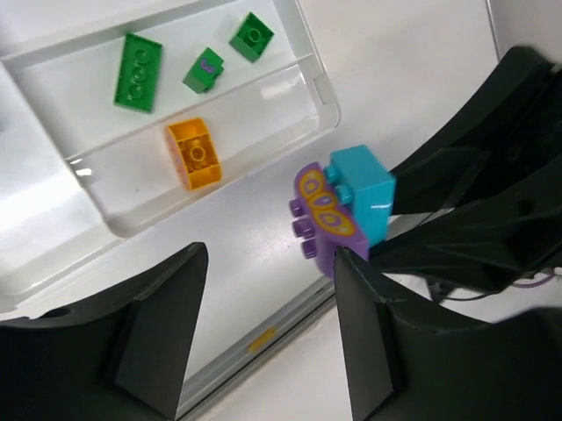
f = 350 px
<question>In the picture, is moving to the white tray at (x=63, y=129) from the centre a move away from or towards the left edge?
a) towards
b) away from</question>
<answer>a</answer>
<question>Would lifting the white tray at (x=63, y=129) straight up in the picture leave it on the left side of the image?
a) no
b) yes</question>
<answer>b</answer>
